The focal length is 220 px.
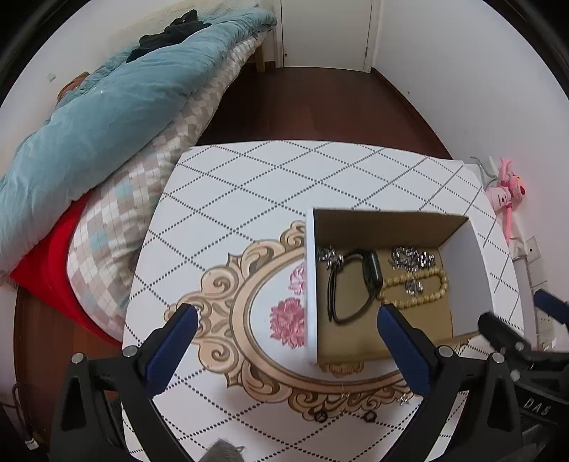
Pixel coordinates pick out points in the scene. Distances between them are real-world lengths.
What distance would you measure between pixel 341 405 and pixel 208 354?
0.445 ft

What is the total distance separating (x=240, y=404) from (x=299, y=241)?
0.178 meters

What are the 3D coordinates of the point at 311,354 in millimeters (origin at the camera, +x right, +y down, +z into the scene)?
(15, 69, 120)

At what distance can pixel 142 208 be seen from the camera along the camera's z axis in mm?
282

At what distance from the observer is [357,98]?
4.018 ft

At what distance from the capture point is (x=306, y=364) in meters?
0.176

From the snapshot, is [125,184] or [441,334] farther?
[125,184]

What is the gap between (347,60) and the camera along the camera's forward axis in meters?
1.451

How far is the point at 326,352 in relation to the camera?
0.589 feet

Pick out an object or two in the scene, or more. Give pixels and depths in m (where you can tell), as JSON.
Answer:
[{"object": "patterned table", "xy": [256, 178], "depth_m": 0.279}, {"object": "tan bead bracelet", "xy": [432, 275]}, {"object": "silver chain", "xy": [413, 258]}, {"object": "black watch", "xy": [373, 272], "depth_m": 0.182}, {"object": "teal quilt", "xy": [107, 107]}, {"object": "pink plush toy", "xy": [509, 188]}]

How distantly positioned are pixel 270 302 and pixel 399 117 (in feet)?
4.858

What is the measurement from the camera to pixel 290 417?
0.152 meters

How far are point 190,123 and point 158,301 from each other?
36.7cm

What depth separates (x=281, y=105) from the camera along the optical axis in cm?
115.6

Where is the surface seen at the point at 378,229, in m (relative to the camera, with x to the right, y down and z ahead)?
(0.086, -0.012, 0.189)

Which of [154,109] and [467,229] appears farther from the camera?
[154,109]

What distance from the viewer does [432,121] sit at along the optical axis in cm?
92.4

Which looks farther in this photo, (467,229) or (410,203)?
(410,203)
